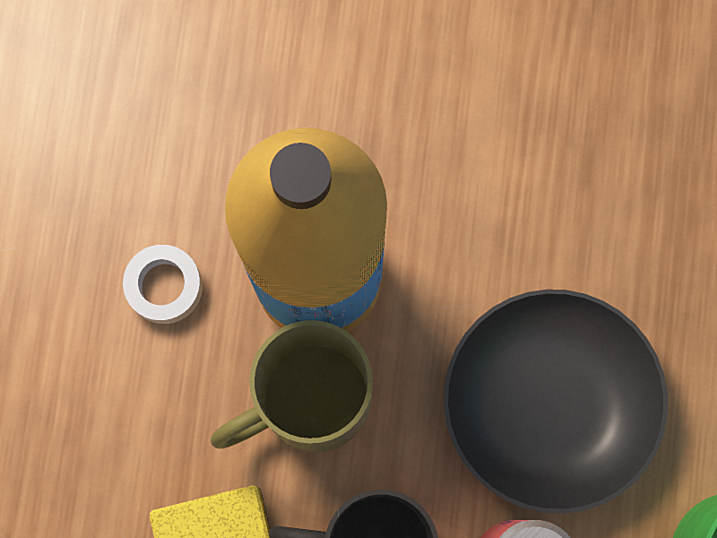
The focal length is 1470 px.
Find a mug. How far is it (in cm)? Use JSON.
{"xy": [306, 389], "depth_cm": 100.6}
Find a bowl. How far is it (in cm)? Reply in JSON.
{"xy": [556, 401], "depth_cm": 100.4}
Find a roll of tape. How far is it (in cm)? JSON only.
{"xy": [148, 263], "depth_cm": 100.6}
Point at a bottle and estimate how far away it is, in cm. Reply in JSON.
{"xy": [309, 227], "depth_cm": 74.7}
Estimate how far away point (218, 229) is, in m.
1.029
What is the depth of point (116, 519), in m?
0.995
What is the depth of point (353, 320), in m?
0.974
